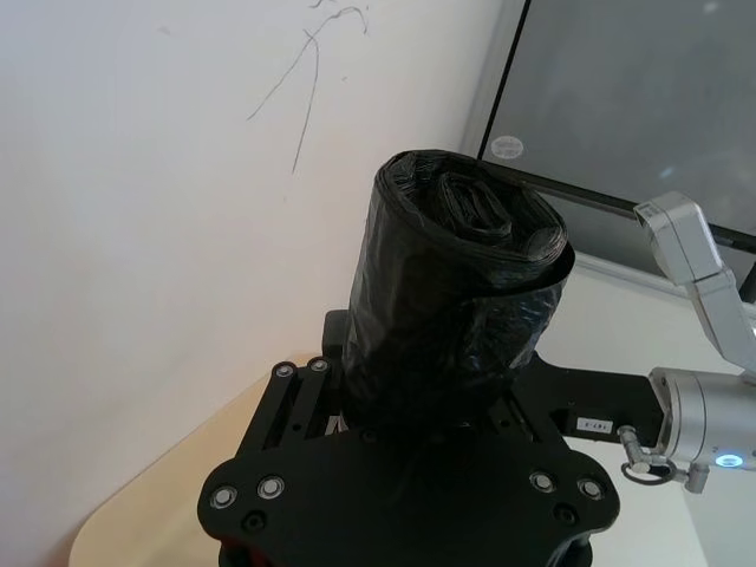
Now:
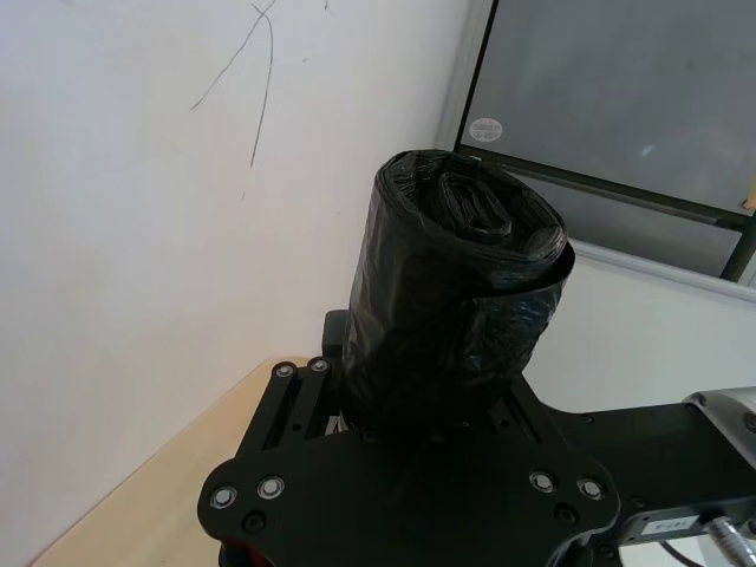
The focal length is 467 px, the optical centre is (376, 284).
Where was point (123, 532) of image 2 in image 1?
[163, 501]
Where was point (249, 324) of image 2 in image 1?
[280, 320]
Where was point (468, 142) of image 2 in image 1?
[489, 158]
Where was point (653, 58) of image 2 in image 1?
[672, 83]
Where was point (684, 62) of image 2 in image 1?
[703, 87]
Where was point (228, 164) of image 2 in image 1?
[273, 171]
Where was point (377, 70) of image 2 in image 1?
[406, 88]
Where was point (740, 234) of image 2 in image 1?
[754, 256]
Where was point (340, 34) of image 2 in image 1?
[376, 56]
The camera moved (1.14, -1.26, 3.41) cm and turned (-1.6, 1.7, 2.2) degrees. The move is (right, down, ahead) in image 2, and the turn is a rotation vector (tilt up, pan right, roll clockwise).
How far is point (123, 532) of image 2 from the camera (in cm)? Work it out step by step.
Same point in image 1: (163, 501)
Lens distortion: small
Without the rotation = (163, 501) rotated by (1.6, -1.7, -2.2) degrees = (157, 496)
Parallax in y = 496 - 532 = -36 px
Pixels from centre = 496 - 284 = 212 px
Depth = (focal length * move down - pixels from centre * move ahead) / parallax = (467 * (-1.26) - 212 * 3.41) / (-36) = (-588.42 - 722.92) / (-36) = -1311.34 / (-36) = 36.4 cm
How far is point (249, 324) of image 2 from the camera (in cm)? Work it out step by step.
Same point in image 1: (280, 320)
Lens distortion: small
Without the rotation = (280, 320) rotated by (1.6, -1.7, -2.2) degrees = (267, 311)
Parallax in x = 267 - 249 = 18 px
Pixels from centre = 267 - 376 = -109 px
Depth = (focal length * move right - pixels from centre * move ahead) / parallax = (467 * 1.14 - (-109) * 3.41) / 18 = (532.38 - (-371.69)) / 18 = 904.07 / 18 = 50.2 cm
